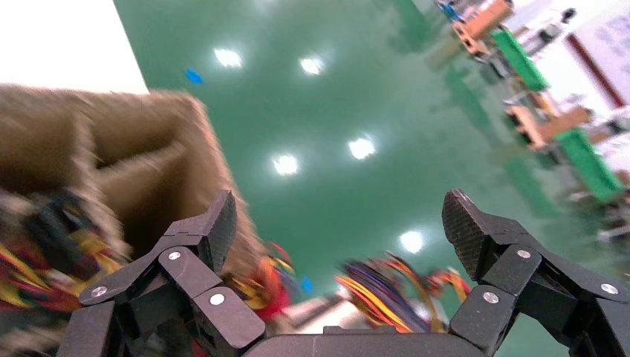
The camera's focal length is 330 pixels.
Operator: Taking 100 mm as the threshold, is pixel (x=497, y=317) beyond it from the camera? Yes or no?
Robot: no
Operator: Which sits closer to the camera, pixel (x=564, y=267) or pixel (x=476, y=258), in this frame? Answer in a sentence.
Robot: Pixel (x=564, y=267) is closer.
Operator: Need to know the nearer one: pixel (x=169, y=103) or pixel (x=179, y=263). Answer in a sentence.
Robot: That's pixel (x=179, y=263).
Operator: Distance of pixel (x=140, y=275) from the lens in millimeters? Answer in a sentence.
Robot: I'd say 92 mm.
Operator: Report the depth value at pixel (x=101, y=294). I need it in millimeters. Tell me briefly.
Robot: 85 mm from the camera.
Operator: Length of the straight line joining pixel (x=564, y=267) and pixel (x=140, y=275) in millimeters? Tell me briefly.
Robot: Around 123 mm, point to point.
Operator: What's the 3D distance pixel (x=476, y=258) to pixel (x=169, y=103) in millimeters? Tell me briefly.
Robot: 289 mm
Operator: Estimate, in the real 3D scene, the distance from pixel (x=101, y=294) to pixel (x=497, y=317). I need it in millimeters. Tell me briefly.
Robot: About 99 mm apart.
